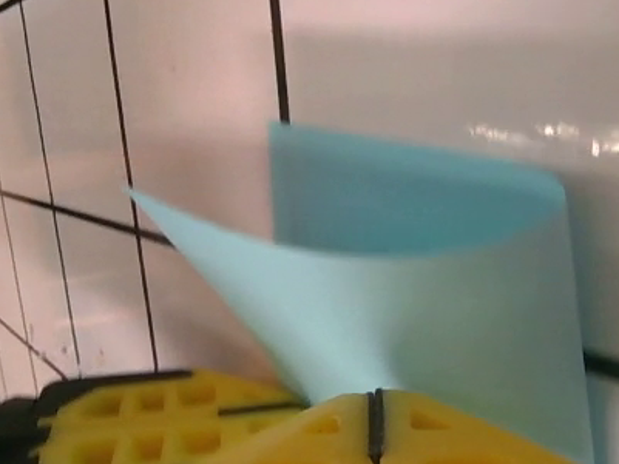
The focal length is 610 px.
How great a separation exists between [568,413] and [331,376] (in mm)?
57

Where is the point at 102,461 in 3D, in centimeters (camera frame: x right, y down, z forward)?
(-4.8, 5.4, 15.0)

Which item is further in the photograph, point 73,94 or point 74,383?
point 73,94

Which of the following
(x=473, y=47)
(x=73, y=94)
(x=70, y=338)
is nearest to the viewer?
(x=473, y=47)

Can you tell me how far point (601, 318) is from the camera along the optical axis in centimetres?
9.5

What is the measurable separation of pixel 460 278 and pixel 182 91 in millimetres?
114

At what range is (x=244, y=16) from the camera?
0.154m

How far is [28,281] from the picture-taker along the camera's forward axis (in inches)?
14.95

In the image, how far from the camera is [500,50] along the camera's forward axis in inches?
3.90

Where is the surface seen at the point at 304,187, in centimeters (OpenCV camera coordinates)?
(-0.1, -1.1, 14.9)

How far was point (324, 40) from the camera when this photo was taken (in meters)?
0.133

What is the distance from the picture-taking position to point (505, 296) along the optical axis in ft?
0.343

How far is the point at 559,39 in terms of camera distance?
0.091 meters

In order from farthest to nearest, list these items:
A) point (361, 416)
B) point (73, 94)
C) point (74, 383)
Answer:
point (73, 94) > point (74, 383) > point (361, 416)

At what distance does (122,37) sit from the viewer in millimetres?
212

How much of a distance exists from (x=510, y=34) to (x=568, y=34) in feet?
0.035

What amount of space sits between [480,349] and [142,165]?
0.490 feet

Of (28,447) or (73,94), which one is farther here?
(73,94)

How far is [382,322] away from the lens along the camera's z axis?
124 millimetres

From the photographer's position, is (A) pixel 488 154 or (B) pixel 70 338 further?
(B) pixel 70 338

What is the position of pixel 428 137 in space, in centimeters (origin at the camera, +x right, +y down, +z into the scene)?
(2.3, -1.8, 11.6)

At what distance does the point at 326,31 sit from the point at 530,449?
0.095 metres

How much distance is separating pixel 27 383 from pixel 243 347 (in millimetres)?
310
